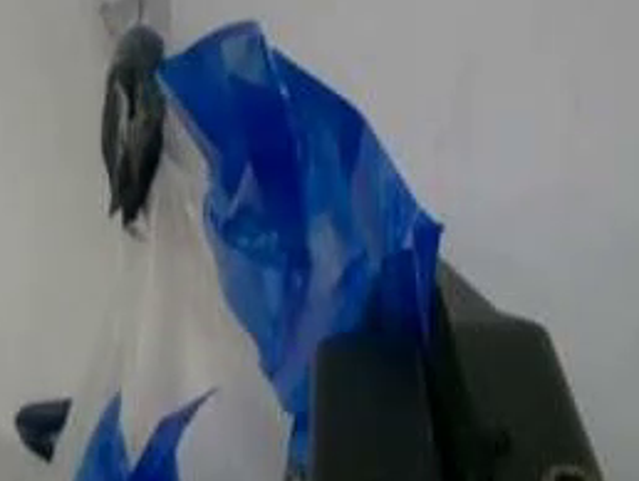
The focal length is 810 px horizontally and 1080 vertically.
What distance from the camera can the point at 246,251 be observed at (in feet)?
0.504

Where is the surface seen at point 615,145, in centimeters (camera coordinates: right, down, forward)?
(11.6, -2.8, 31.5)

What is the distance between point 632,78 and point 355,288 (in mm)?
223

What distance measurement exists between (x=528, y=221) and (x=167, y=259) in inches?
6.16

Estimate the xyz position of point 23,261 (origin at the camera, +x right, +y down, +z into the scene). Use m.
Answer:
(-0.152, 0.008, 0.413)

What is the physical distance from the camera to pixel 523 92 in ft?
1.061

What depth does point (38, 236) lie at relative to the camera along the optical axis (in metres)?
0.408

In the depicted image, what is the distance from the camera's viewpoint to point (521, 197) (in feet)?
1.081

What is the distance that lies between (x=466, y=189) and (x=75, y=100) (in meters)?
0.189

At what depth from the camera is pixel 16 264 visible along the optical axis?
415mm

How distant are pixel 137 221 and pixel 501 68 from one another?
0.168m

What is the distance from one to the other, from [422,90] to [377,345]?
9.25 inches

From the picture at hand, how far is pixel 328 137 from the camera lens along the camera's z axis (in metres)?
0.137

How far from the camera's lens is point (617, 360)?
0.326 metres

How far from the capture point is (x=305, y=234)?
14.1 centimetres

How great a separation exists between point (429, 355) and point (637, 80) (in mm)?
232

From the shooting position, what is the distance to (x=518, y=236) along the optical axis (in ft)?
1.091

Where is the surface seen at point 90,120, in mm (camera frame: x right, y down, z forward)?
(-110, -43, 389)
